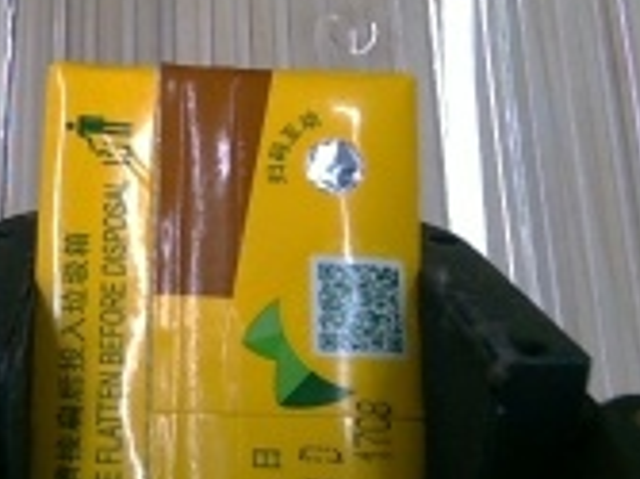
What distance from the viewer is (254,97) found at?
7.5 cm

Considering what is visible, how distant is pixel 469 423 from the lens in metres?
0.07

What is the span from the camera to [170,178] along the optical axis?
0.07 m

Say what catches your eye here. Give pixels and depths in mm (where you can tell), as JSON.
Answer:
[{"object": "clear plastic tray", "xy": [546, 5]}, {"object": "yellow drink carton", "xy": [228, 388], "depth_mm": 69}]

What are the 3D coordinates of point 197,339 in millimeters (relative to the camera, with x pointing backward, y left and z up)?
(-69, 10, -8)

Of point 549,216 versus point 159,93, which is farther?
point 549,216

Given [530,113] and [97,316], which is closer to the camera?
[97,316]

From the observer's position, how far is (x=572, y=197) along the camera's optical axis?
0.23 m

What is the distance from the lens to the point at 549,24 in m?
0.24

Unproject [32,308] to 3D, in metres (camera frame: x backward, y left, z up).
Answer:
(-0.069, 0.025, -0.006)

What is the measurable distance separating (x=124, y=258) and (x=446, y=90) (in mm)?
170

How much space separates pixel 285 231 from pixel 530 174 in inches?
6.48

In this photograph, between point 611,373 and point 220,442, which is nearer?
point 220,442

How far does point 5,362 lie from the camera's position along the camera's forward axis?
0.199ft

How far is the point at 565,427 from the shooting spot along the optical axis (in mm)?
72

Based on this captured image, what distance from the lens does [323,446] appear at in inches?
2.78

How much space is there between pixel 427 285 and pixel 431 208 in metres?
0.14

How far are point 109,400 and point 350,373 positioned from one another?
0.02 m
